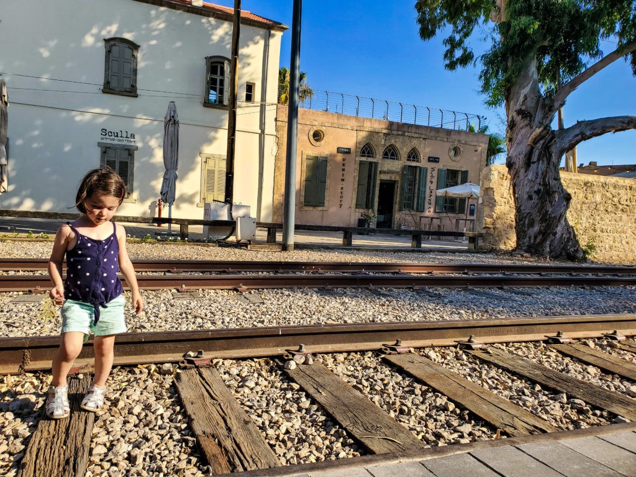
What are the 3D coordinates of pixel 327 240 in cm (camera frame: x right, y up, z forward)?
(33, -5, 1614)

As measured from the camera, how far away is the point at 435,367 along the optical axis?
3.45 m

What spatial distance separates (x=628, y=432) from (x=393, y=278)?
177 inches

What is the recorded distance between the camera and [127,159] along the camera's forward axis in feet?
56.4

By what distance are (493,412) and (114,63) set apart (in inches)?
702

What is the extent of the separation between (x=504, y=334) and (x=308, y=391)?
2.29 meters

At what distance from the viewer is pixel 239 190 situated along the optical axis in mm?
18797

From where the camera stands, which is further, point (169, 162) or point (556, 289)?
point (169, 162)

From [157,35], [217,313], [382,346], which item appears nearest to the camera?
[382,346]

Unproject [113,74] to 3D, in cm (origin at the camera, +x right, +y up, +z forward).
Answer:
(-730, 586, 1683)

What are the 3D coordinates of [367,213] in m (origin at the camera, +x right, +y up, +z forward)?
(2.39, 1.17, 22.59)

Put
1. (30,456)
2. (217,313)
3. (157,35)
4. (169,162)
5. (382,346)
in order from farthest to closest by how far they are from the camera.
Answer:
1. (157,35)
2. (169,162)
3. (217,313)
4. (382,346)
5. (30,456)

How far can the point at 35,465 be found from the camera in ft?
6.49

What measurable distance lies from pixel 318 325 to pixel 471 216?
21.7 meters

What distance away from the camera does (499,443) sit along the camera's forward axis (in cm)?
226

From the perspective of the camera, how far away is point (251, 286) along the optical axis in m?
6.21

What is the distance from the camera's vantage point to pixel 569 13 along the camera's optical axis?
12391 mm

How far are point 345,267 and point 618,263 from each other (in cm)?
1138

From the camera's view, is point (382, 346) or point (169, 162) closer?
point (382, 346)

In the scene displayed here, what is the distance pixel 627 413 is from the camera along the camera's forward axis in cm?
285

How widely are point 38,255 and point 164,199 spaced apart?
6764mm

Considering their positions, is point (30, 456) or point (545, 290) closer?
point (30, 456)

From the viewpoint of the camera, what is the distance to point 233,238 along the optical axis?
12.9 m
